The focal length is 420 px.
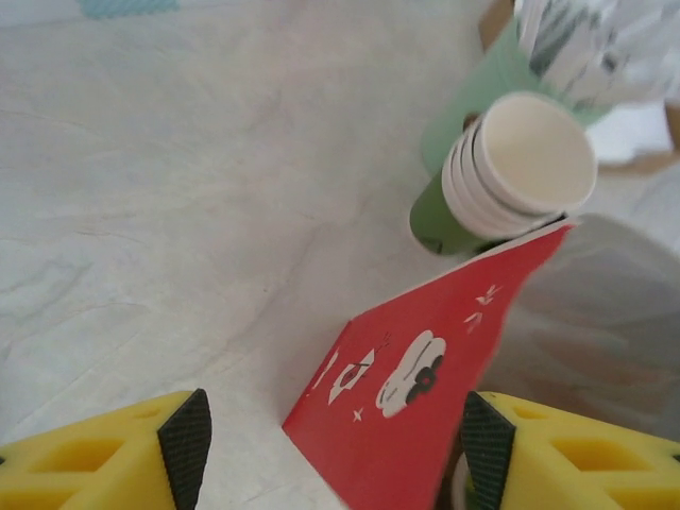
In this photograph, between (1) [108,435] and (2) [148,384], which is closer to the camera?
(1) [108,435]

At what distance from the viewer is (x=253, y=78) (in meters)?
0.421

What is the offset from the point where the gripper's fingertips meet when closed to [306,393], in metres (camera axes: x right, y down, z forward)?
(-0.022, 0.073, 0.234)

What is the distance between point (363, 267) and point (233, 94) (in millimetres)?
214

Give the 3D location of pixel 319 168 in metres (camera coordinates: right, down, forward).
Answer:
(-0.014, -0.086, 0.411)

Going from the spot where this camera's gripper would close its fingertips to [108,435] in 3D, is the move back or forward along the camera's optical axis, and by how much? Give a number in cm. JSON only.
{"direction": "back", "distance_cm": 2.3}

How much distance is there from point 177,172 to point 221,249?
0.268 feet

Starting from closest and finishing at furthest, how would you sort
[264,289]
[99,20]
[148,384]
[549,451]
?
[549,451], [148,384], [264,289], [99,20]

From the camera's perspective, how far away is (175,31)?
414mm

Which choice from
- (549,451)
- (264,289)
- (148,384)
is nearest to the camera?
(549,451)

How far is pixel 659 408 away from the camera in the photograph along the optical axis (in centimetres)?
19.6

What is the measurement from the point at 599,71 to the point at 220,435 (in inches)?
14.46

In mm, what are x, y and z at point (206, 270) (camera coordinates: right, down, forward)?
(-109, 12, 358)

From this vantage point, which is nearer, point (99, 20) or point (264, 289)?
point (264, 289)

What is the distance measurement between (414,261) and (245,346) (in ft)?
0.584

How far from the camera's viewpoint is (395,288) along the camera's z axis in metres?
0.395

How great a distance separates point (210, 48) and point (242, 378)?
0.323 meters

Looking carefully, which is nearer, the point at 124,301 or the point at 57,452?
the point at 57,452

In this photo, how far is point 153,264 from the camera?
34.8cm

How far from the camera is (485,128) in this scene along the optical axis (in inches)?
10.68

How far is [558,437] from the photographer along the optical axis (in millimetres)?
70

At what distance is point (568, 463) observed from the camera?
0.062m

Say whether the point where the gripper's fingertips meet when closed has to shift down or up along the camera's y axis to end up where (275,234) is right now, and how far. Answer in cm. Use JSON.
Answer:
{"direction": "up", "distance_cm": 5.5}

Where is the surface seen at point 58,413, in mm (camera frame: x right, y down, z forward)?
(-202, 116, 303)

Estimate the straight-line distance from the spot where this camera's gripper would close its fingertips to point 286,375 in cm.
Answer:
26.8

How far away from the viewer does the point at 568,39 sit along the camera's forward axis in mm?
255

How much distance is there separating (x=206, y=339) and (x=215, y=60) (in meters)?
0.276
